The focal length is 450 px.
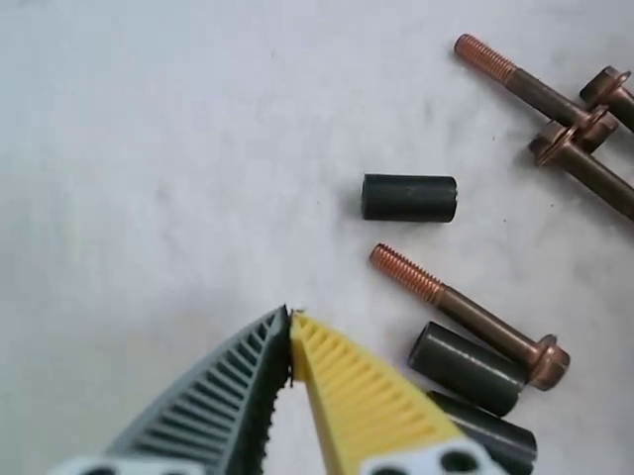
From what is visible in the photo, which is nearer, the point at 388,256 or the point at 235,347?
the point at 235,347

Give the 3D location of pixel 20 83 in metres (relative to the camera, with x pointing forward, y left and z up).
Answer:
(0.206, 0.137, 0.072)

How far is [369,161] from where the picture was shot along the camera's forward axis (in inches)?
7.43

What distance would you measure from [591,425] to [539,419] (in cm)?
1.8

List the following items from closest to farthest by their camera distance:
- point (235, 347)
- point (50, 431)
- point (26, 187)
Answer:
point (235, 347) → point (50, 431) → point (26, 187)

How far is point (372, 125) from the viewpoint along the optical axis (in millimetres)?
195

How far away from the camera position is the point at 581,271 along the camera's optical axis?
17.1 cm

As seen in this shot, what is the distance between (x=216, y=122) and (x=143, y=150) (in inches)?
1.32

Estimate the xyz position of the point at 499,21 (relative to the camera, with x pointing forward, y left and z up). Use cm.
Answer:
(21.6, -8.8, 10.5)

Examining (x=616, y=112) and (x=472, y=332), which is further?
(x=616, y=112)

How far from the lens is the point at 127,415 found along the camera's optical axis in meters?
0.15

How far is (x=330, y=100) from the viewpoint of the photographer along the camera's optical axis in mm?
201

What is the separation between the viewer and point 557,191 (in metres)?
0.18

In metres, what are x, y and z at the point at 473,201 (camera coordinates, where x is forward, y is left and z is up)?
(0.182, -0.063, 0.015)

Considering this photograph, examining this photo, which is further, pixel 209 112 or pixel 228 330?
pixel 209 112

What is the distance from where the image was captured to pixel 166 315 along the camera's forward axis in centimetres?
16.7

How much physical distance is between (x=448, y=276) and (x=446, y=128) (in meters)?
0.07

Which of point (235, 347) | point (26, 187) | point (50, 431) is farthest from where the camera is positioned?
point (26, 187)

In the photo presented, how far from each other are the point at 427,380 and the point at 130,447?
4.20 inches

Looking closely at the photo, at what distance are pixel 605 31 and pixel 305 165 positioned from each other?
0.16m

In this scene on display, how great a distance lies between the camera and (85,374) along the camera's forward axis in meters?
0.16

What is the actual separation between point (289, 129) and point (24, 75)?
0.420ft

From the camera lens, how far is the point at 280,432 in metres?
0.15
